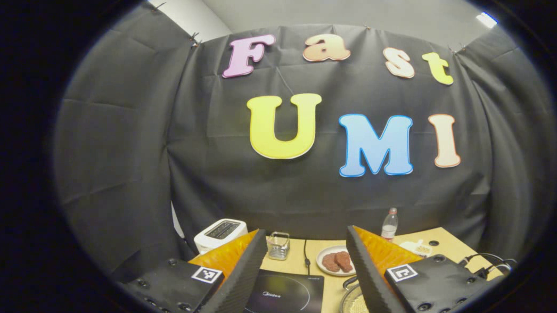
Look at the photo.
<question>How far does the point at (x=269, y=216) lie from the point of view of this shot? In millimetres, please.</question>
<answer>Close to 786 millimetres.</answer>
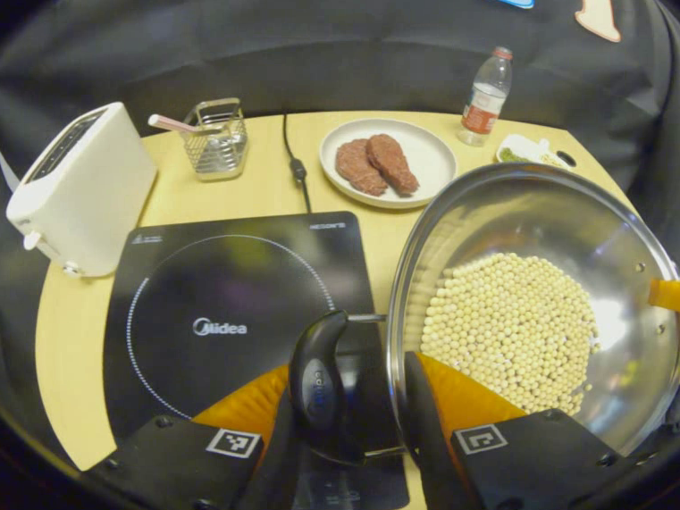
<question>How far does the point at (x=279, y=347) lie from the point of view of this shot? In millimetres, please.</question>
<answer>Close to 227 millimetres.</answer>
